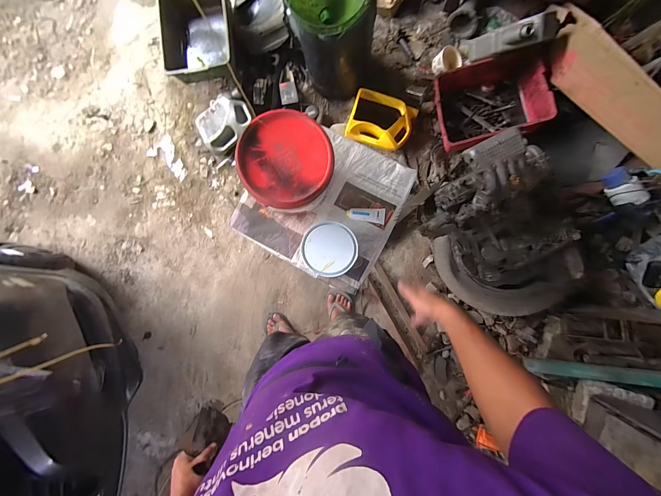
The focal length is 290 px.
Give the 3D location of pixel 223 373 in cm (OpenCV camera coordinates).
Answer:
(-54.9, 64.4, 148.7)

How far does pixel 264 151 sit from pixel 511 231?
1014 mm

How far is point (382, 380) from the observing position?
1.342 ft

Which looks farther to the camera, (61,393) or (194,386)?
(194,386)

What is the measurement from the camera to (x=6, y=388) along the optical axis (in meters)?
0.820

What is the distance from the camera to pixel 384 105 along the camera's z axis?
1.398 m

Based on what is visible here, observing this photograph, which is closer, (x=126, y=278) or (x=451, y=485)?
(x=451, y=485)

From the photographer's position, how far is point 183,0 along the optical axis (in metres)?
1.280

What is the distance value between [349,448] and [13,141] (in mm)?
2225

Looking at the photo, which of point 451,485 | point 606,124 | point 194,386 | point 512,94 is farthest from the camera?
point 194,386

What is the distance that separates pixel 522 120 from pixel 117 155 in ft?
6.597

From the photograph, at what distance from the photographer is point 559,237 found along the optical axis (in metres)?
1.077

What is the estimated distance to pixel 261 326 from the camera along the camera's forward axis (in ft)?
4.870

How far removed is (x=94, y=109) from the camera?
1505 millimetres

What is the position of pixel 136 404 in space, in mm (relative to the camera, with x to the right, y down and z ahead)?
(-1008, 813, 1506)

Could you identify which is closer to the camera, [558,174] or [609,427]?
[609,427]

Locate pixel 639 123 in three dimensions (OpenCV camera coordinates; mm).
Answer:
(1003, -406, 940)

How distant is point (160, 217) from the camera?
1.513 metres

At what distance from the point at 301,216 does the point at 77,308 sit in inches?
37.74

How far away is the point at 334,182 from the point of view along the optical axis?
733mm

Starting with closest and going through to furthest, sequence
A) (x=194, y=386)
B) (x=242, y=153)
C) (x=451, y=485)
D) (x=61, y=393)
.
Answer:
(x=451, y=485) < (x=242, y=153) < (x=61, y=393) < (x=194, y=386)

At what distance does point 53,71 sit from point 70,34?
0.212 meters

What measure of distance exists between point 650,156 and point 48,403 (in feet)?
6.538
